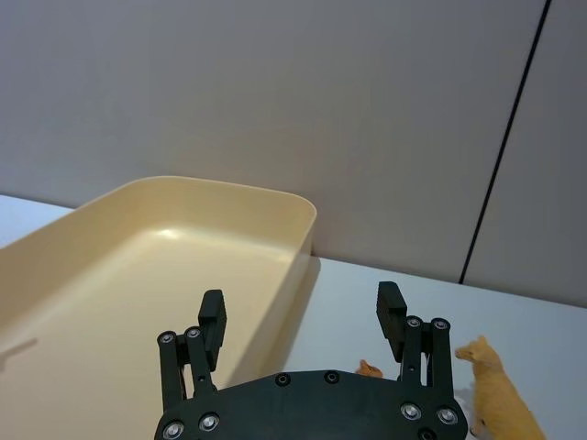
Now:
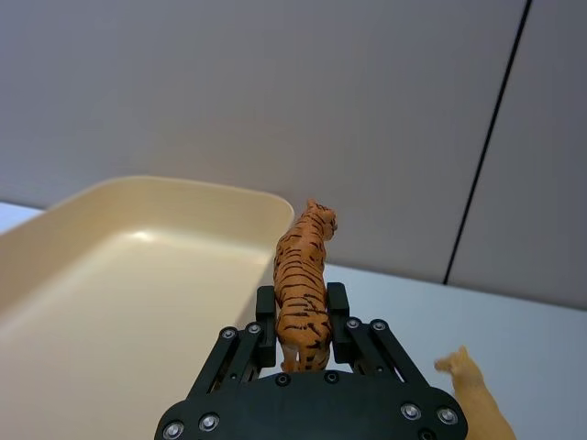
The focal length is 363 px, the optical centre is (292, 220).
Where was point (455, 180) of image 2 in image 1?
[472, 182]
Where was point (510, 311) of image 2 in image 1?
[525, 309]
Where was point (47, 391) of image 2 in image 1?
[88, 373]
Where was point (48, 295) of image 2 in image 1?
[83, 286]
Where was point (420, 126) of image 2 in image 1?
[439, 130]
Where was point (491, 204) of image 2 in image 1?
[506, 206]
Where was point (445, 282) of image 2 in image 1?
[461, 282]
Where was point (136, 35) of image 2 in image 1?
[171, 44]
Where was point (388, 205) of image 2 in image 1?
[407, 206]
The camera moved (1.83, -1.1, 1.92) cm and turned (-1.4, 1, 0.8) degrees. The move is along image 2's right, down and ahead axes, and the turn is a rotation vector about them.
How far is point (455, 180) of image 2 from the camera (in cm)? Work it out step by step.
In image 1: (472, 182)
Lens distortion: small
Without the rotation = (472, 182) rotated by (1.4, -1, -0.8) degrees = (464, 171)
Disparity in x = 464 - 455 = 9 px, too small to triangulate
Depth by eye ≈ 35.1 cm
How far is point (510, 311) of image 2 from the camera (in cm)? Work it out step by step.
In image 1: (525, 309)
Lens distortion: small
Without the rotation = (525, 309) rotated by (1.4, -1, -0.8) degrees = (516, 296)
Disparity in y = 296 - 311 = -15 px
Pixels from centre = 296 - 220 = 76 px
Depth = (focal length × move down - pixels from centre × move ahead) / disparity = (363 × (-1.1) - 76 × 1.92) / (-15) = (-399.3 - 145.92) / (-15) = -545.22 / (-15) = 36.3 cm
